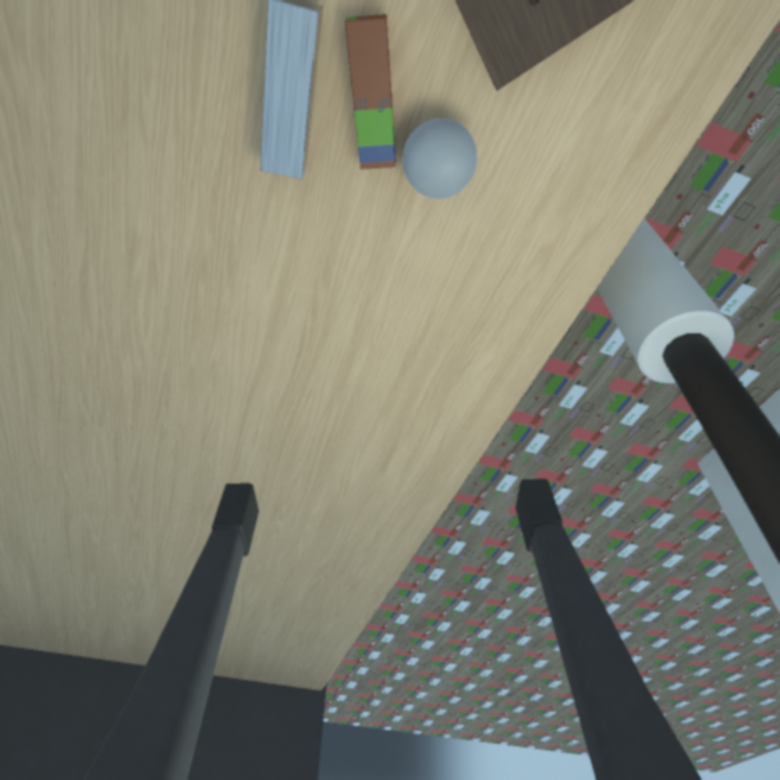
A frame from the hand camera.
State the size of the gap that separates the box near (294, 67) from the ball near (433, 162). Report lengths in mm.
73 millimeters
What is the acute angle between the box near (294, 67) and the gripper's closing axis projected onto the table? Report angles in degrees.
78 deg
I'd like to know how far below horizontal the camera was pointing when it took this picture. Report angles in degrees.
49 deg
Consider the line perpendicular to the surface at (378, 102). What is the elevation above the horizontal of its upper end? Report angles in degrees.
90 deg
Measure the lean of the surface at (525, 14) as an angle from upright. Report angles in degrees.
90 deg
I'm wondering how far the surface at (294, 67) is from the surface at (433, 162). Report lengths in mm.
115 millimeters
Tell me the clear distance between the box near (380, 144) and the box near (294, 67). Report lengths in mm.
17 millimeters
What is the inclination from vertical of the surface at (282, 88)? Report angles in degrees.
90 deg
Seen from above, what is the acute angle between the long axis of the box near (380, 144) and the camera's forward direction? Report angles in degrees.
5 deg
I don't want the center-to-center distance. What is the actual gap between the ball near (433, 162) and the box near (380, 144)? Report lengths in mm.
7 millimeters
